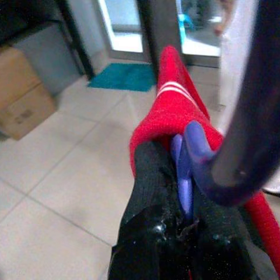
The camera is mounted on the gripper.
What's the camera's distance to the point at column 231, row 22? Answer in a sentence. The point at column 231, row 22 is at a depth of 18.3 inches.
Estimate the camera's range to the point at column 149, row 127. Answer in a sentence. The estimated depth of the point at column 149, row 127 from the camera is 3.5 inches.
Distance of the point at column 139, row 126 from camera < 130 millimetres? Yes
